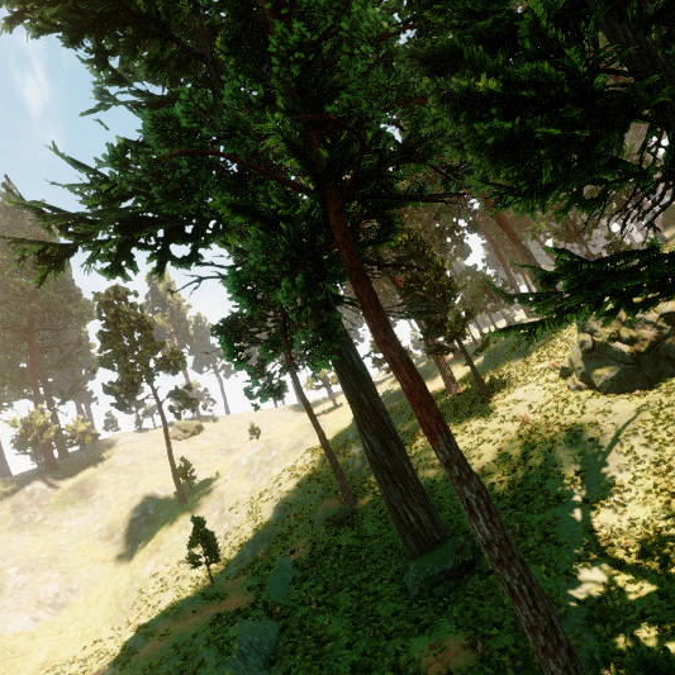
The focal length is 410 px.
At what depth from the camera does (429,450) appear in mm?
26257

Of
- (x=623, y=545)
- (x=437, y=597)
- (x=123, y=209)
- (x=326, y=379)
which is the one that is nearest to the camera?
(x=623, y=545)

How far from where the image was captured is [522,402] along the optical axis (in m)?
24.6

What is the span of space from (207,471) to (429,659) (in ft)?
144

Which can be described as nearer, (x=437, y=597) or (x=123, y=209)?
(x=437, y=597)

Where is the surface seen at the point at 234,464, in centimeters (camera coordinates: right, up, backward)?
(-1097, -1358, -4331)

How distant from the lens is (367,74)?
8873mm

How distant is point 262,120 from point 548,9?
778 cm

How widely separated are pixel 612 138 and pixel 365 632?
54.6ft

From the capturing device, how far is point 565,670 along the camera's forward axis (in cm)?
786

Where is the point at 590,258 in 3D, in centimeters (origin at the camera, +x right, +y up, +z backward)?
(2432, 751, -3873)

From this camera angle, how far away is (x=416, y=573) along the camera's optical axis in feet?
51.4

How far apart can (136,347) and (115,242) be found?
27710 millimetres

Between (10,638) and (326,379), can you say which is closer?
(10,638)

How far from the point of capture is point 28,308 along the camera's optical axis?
2433 inches

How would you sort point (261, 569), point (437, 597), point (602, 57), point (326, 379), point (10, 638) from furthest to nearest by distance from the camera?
point (326, 379) → point (10, 638) → point (261, 569) → point (437, 597) → point (602, 57)

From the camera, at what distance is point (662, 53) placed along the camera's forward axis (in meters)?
11.8

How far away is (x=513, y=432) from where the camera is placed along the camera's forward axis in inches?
899

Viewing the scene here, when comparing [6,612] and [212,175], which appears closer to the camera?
[212,175]

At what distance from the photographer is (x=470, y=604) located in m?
13.7

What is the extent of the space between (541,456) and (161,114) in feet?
67.6

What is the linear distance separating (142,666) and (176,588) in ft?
52.7

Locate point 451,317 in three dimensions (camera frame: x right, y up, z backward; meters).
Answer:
(16.04, 2.81, -56.89)
